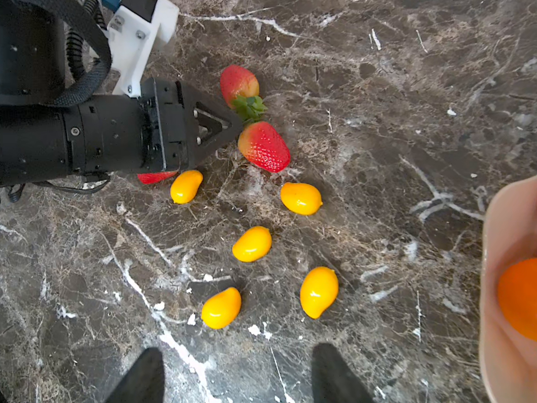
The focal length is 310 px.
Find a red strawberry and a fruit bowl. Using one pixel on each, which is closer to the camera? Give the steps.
Red strawberry: pixel (261, 144), depth ≈ 29.9 cm
Fruit bowl: pixel (516, 373), depth ≈ 17.8 cm
Compare the depths: 17.8 < 29.9
Closer to the camera: fruit bowl
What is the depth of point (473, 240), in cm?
24.3
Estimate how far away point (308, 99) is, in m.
0.328
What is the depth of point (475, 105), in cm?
27.2
